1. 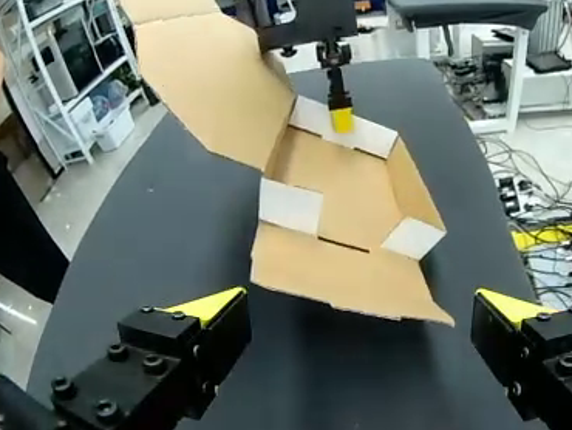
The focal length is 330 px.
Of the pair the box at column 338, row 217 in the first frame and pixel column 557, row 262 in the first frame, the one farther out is pixel column 557, row 262 in the first frame.
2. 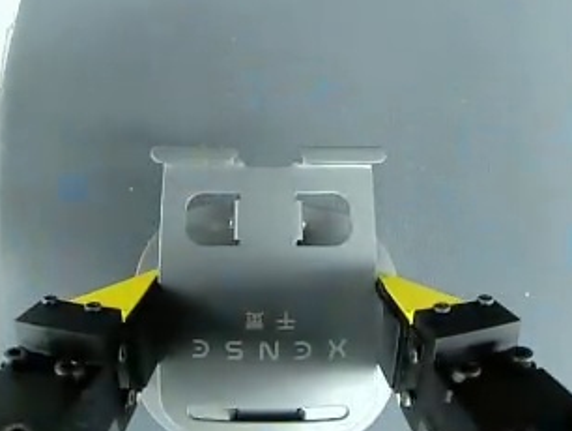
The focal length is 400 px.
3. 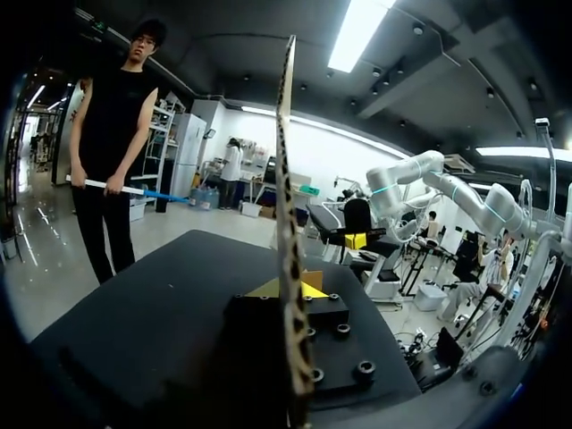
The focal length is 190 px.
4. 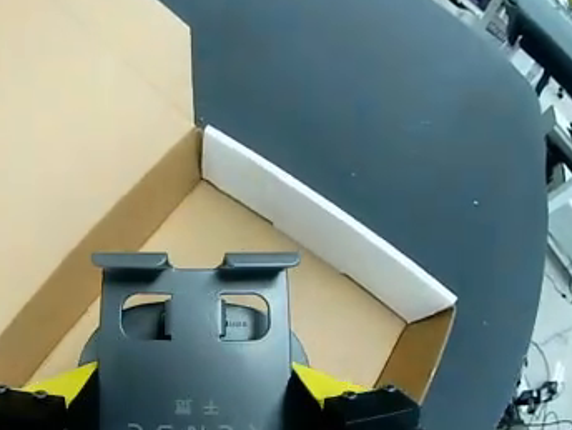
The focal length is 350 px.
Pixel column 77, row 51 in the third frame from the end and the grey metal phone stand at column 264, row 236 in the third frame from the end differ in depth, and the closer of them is the grey metal phone stand at column 264, row 236 in the third frame from the end.
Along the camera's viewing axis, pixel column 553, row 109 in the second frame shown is 20 cm out.
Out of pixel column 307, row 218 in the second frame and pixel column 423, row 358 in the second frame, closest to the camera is pixel column 423, row 358 in the second frame.
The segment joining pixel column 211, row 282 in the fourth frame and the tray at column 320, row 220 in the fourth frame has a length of 7 cm.
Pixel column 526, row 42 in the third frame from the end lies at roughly 19 cm from the camera.
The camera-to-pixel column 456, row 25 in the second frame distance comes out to 19 cm.
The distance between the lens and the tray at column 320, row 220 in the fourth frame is 15 cm.
